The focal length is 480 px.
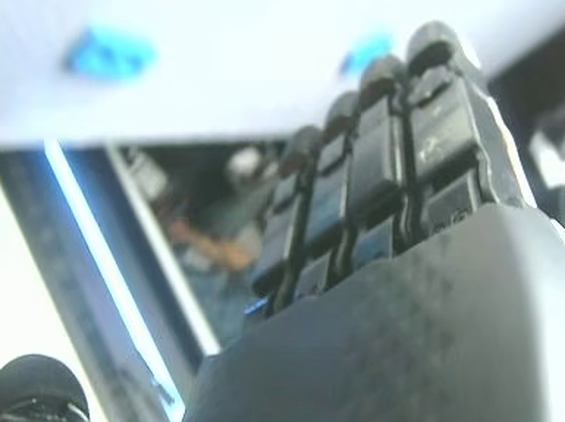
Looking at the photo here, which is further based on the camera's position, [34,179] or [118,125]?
[34,179]

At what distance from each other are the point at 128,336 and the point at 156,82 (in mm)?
306

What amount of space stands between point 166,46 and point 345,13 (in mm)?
148

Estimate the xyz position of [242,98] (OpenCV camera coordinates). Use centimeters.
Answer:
(-3.3, -9.3, 40.5)

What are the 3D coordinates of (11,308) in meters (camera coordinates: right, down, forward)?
(-0.268, 0.097, 0.487)

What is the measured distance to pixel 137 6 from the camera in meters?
0.252

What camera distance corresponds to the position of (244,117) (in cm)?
43.9

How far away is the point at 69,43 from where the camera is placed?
25.0cm

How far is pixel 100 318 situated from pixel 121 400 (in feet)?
0.282

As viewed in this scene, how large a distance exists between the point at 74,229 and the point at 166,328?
0.495 feet

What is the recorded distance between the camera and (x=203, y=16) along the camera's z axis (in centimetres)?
28.6

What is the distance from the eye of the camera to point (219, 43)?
0.319m

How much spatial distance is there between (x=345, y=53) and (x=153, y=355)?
37.1cm

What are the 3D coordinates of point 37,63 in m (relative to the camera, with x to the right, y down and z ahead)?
(-0.124, -0.075, 0.252)

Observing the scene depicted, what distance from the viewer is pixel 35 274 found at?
0.504 meters

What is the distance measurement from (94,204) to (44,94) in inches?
12.74

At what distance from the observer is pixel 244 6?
298mm

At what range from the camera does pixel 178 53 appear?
30.4cm

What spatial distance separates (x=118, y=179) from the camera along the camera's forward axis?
24.60 inches
